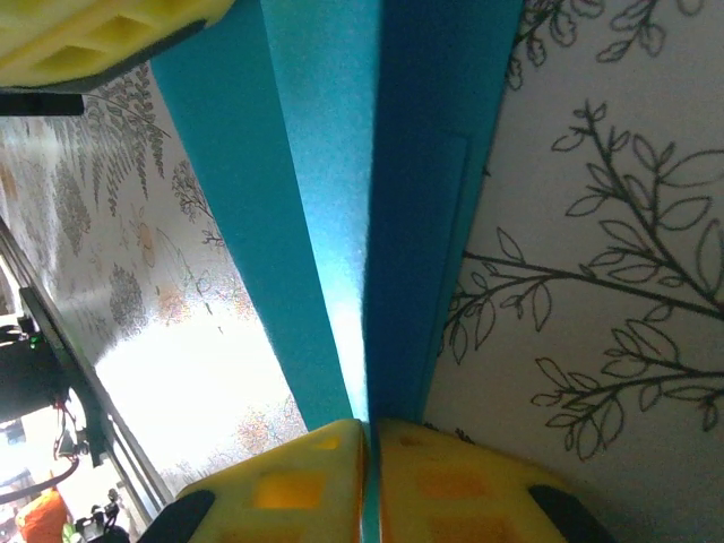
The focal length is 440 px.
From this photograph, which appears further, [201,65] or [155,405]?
[155,405]

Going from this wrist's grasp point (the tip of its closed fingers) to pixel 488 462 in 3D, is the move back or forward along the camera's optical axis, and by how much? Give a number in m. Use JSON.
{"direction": "back", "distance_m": 0.023}

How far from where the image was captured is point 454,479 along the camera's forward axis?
69 mm

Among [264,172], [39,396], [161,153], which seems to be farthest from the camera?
[39,396]

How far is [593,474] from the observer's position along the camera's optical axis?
2.49 inches

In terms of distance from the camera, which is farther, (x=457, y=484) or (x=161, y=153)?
(x=161, y=153)

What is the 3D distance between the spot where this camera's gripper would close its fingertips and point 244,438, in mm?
70

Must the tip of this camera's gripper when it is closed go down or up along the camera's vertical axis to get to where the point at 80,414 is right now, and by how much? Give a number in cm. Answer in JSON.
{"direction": "down", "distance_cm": 7.1}

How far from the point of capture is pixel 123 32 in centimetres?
7.4

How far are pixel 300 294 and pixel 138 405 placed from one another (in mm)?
184

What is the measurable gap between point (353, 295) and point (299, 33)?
0.046 m

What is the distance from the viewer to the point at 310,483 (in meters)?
0.068

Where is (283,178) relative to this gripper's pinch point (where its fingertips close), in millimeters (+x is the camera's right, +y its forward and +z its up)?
(-19, 4, 56)

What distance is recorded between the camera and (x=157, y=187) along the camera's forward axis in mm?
151

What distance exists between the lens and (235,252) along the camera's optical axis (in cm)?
11.8

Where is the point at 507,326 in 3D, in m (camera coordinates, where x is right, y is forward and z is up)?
(0.022, 0.068, -0.008)

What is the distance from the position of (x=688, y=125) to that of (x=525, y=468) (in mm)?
52

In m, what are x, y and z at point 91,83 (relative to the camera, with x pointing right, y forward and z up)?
(-0.055, 0.088, 0.038)

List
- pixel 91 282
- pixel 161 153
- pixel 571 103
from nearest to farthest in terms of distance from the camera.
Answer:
pixel 571 103, pixel 161 153, pixel 91 282

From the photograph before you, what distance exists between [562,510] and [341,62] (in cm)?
7.2

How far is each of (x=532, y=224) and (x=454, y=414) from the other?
0.038m

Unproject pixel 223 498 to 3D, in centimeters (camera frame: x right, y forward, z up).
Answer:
(-2.0, 6.1, -3.2)

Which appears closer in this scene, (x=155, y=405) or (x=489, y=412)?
(x=489, y=412)

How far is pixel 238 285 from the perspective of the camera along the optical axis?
126 mm

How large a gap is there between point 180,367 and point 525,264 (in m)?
0.153

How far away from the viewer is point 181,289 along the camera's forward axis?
0.512 ft

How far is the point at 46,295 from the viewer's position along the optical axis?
37.3 cm
